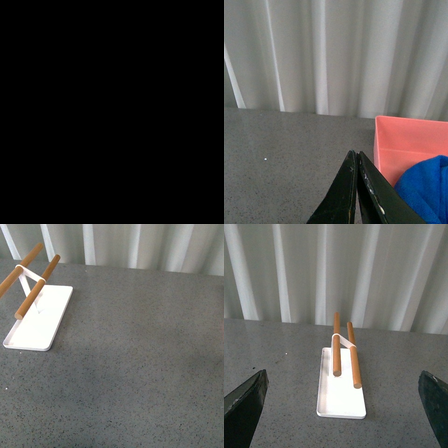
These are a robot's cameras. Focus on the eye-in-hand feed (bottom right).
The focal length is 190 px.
[request] Move the end effector until it points at the white tray located at (340,399) — how far in each direction, sideways and vertical? No need to be exact.
[reply] right: 29 mm, then down: 263 mm
[request] What forward distance along the tool axis separates the fingertips from the white tray located at (340,399)? No need to be exact.
[reply] roughly 221 mm
